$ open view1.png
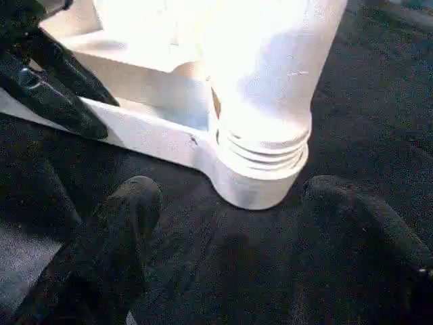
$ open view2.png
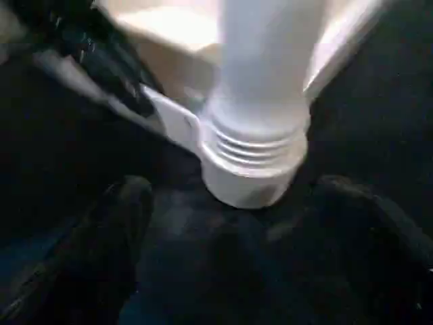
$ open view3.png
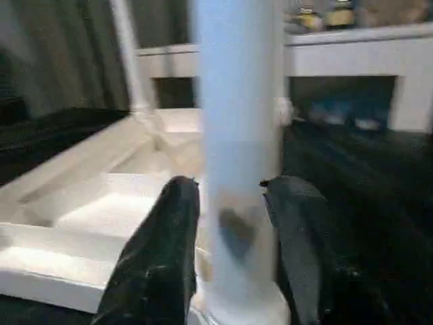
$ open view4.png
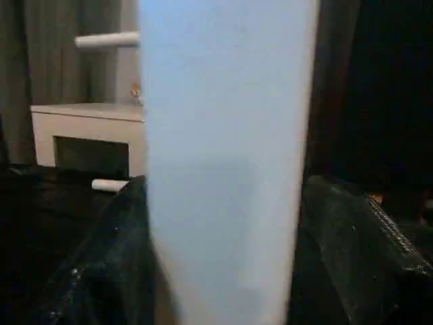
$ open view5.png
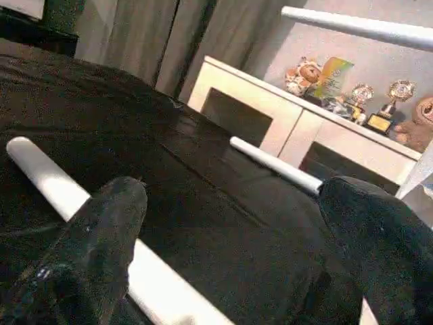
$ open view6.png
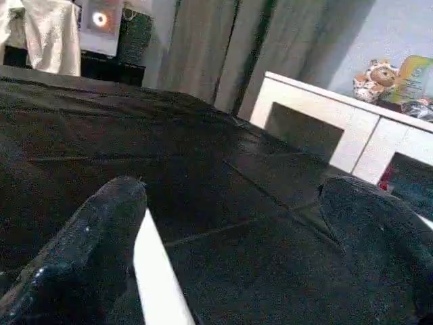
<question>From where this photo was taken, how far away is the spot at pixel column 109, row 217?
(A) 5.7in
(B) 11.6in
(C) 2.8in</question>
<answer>C</answer>
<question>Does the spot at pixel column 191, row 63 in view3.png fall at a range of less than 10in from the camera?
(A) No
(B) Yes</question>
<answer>A</answer>
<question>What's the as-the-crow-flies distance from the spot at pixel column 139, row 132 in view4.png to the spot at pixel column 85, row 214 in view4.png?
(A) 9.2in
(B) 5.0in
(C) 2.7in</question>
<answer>A</answer>
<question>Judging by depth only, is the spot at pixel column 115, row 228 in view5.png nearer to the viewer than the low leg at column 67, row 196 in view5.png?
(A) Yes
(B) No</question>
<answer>A</answer>
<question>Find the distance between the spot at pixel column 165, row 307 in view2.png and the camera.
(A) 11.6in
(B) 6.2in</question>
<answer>B</answer>
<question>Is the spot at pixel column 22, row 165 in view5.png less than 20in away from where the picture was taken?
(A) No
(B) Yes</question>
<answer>B</answer>
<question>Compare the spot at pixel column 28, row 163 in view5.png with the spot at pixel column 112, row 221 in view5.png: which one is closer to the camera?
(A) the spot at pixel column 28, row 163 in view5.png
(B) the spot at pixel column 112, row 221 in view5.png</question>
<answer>B</answer>
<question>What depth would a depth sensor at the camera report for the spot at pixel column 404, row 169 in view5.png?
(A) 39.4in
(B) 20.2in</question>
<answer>B</answer>
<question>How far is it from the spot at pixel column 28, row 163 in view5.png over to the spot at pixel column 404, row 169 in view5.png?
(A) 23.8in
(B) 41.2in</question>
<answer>A</answer>
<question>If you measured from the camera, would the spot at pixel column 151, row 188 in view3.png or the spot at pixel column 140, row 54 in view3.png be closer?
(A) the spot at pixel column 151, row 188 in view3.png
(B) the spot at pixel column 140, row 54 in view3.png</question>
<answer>A</answer>
